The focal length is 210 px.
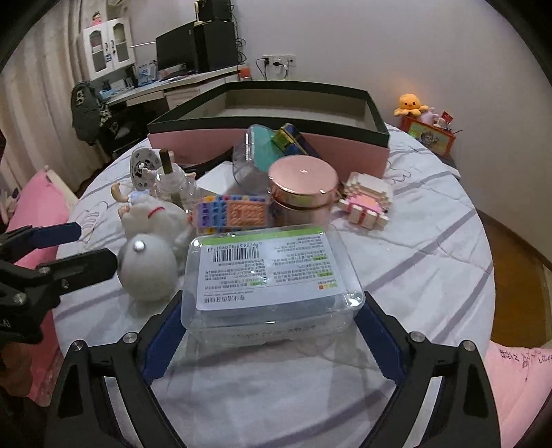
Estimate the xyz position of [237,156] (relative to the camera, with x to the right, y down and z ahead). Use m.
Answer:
(-0.028, -0.066, 0.165)

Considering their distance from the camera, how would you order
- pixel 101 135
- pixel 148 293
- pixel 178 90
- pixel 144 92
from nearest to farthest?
pixel 148 293
pixel 178 90
pixel 144 92
pixel 101 135

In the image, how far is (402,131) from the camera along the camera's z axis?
298 mm

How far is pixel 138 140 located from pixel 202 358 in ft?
6.670

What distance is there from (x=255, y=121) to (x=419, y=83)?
1345 mm

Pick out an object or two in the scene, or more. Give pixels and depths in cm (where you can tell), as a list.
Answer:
- white plush [155, 220]: 12.9 cm
- clear plastic box [272, 275]
- colourful block toy [231, 211]: 12.5 cm
- rose-gold jar [302, 186]: 12.4 cm
- pink storage box [348, 151]: 17.5 cm
- glass bottle [172, 182]

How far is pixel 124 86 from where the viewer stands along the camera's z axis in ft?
4.900

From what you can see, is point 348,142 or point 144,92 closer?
point 348,142

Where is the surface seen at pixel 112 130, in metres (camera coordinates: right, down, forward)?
(-1.335, -0.888, 1.250)

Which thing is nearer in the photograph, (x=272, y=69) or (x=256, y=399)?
(x=256, y=399)

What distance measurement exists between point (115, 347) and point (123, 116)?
2.055m

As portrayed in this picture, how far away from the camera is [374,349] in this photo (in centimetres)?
8.0

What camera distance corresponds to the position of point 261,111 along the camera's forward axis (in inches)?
13.54

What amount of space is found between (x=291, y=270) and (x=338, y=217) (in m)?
0.087

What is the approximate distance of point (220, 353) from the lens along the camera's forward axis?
10.5cm

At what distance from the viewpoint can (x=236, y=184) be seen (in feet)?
0.581

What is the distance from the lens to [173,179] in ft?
0.456

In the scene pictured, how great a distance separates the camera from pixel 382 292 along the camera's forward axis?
12.3 cm
